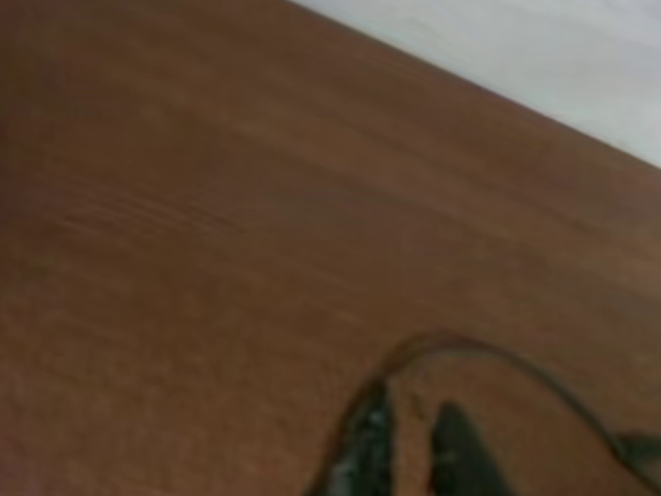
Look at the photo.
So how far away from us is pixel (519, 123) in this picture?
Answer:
about 481 millimeters
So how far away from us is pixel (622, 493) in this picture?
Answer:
about 320 millimeters
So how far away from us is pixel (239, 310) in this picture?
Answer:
about 325 millimeters
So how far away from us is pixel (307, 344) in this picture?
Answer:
about 323 millimeters
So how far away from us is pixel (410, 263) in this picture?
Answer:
about 370 millimeters
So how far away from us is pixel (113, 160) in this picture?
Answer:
about 356 millimeters
